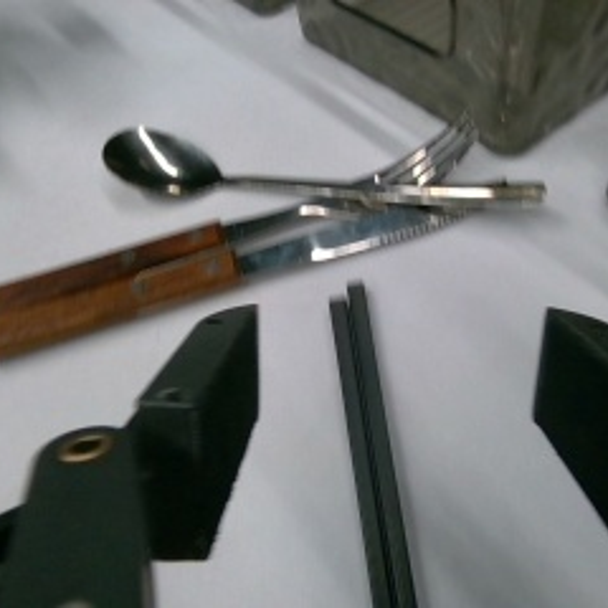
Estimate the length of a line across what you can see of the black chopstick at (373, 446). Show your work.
True size: about 1.2 cm
Opposite edges: (349, 450), (389, 444)
Size in pixels = sqrt((389 - 349)^2 + (450 - 444)^2) = 40 px
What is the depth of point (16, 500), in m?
0.170
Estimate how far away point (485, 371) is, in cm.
17.3
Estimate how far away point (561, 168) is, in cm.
21.6
